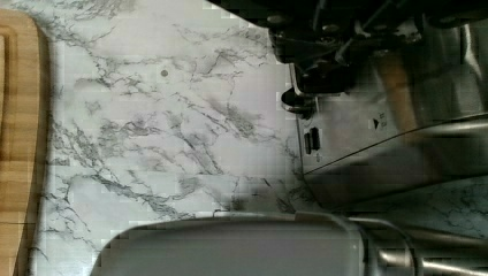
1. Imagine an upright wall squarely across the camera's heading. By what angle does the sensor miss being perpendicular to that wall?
approx. 15 degrees
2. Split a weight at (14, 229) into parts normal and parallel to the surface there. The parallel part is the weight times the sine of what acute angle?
approx. 1 degree
